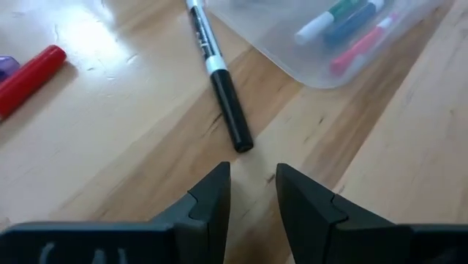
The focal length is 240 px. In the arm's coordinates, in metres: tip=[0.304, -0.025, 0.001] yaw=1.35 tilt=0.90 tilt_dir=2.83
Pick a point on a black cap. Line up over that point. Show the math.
Black cap: at (219, 81)
Going straight down, the gripper lands at: (255, 180)
Offset right in the image ~ -0.019 m
Offset up in the image ~ 0.054 m
Image right, in the arm's axes = (cos(yaw), sin(yaw)) = (cos(1.35), sin(1.35)) = (0.219, 0.976)
Image up, in the arm's axes = (-sin(yaw), cos(yaw)) = (-0.976, 0.219)
Move = offset right * image right + offset up * image up = -0.019 * (0.219, 0.976) + 0.054 * (-0.976, 0.219) = (-0.057, -0.007) m
Target = tip + move = (0.304, -0.025) + (-0.057, -0.007) = (0.247, -0.032) m
Length of the move = sqrt((-0.057)**2 + (-0.007)**2) = 0.057 m
Lined up before the move (within 0.02 m)? 0.057 >= 0.02, so no
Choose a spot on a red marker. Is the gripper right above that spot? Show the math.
Red marker: at (30, 77)
Going straight down, the gripper lands at: (255, 180)
Offset right in the image ~ -0.122 m
Offset up in the image ~ 0.051 m
Image right, in the arm's axes = (cos(yaw), sin(yaw)) = (cos(1.35), sin(1.35)) = (0.219, 0.976)
Image up, in the arm's axes = (-sin(yaw), cos(yaw)) = (-0.976, 0.219)
Move = offset right * image right + offset up * image up = -0.122 * (0.219, 0.976) + 0.051 * (-0.976, 0.219) = (-0.076, -0.108) m
Target = tip + move = (0.304, -0.025) + (-0.076, -0.108) = (0.228, -0.133) m
Length of the move = sqrt((-0.076)**2 + (-0.108)**2) = 0.132 m
Lined up (within 0.02 m)? 0.132 >= 0.02, so no
